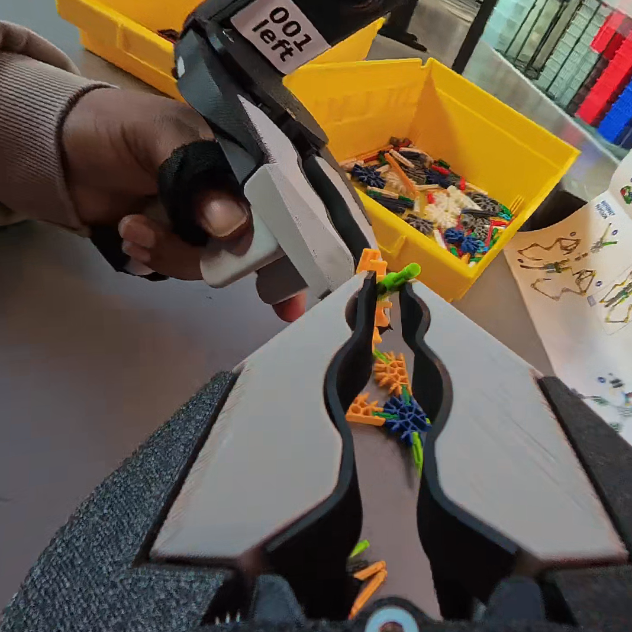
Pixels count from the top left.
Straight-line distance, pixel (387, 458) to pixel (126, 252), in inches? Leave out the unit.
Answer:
6.9
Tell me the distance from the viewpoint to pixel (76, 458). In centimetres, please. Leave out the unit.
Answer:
23.2
